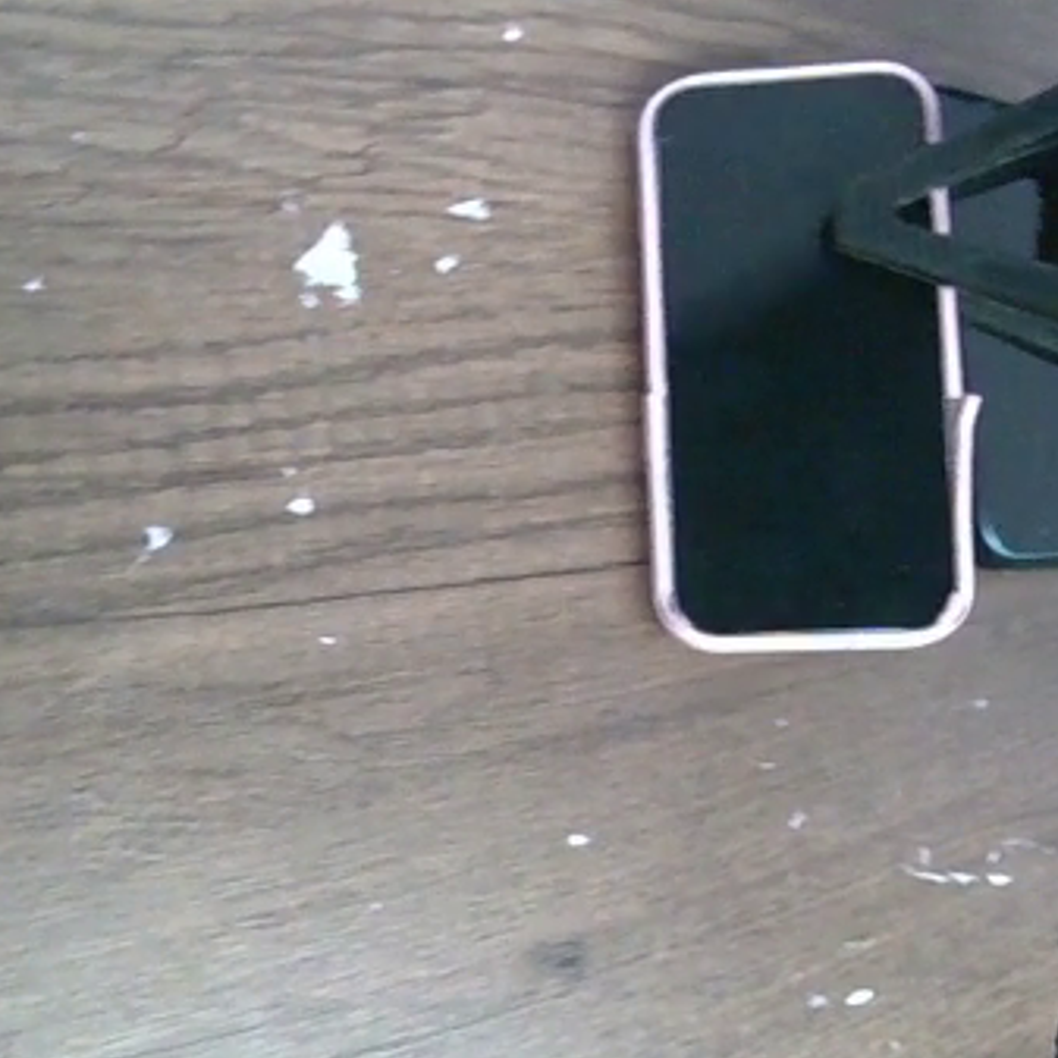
the phone seen at (808, 412) max extent: 15.2 cm
the phone seen at (808, 412) distance to camera: 31.3 cm
the phone seen at (808, 412) physical width: 8.0 cm
